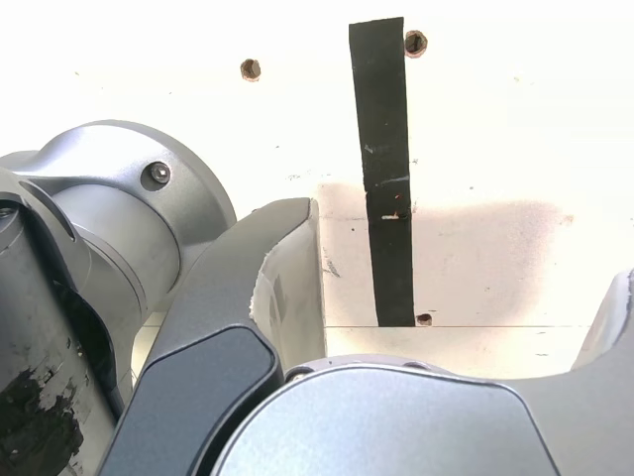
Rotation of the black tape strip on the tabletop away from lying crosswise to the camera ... 81 degrees
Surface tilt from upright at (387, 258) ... 89 degrees
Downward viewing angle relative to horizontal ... 58 degrees
